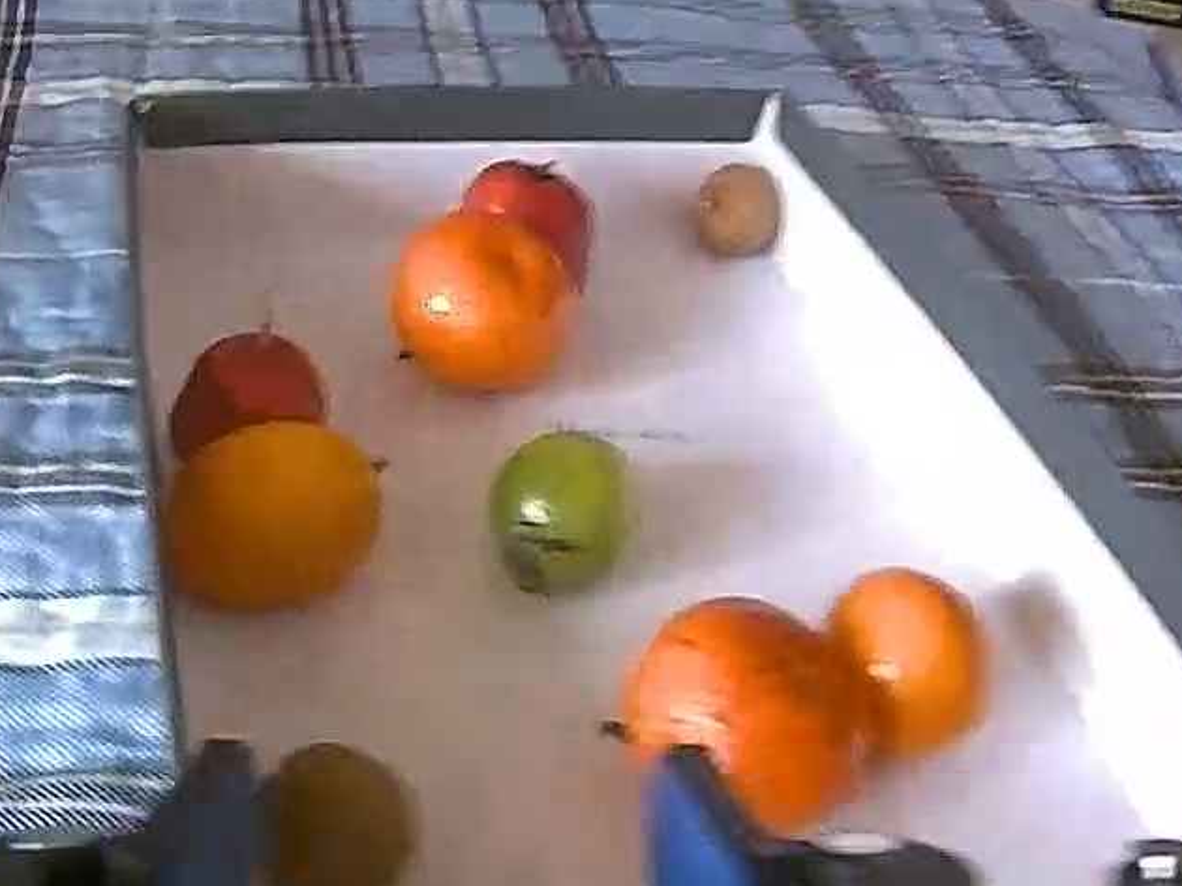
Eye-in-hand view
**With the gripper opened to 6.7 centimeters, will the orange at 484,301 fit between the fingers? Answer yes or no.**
yes

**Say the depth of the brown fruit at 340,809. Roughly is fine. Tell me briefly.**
20 centimeters or so.

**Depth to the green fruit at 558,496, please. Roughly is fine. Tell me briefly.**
25 centimeters.

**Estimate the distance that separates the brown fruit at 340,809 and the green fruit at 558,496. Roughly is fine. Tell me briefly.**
That's roughly 8 centimeters.

